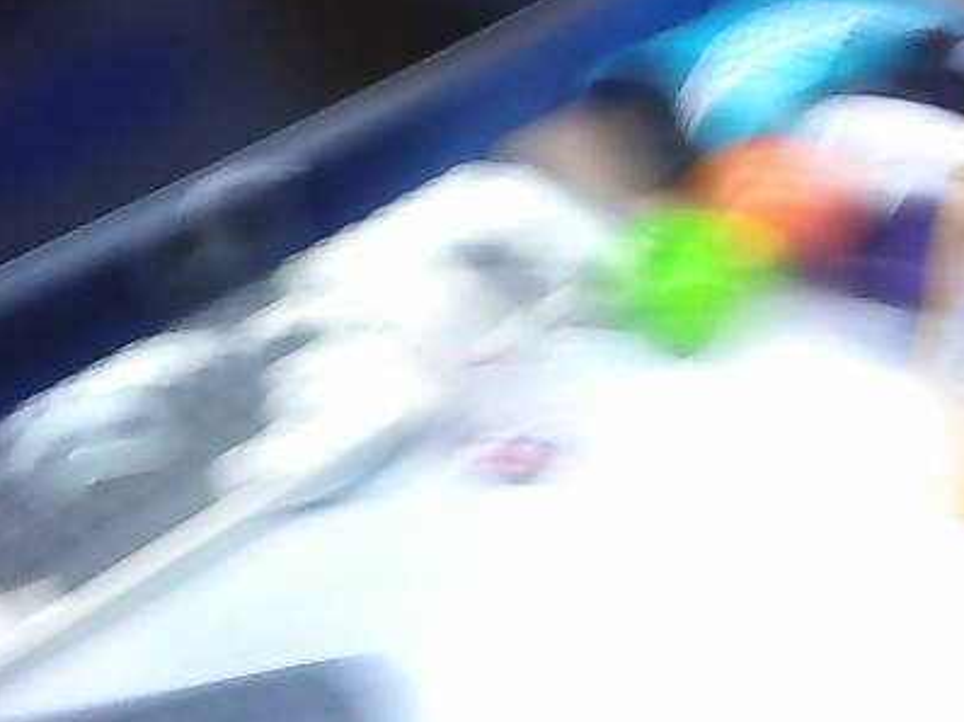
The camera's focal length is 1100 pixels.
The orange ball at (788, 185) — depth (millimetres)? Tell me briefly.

Its depth is about 626 millimetres.

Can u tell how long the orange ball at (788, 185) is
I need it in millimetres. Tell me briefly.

It measures roughly 102 millimetres.

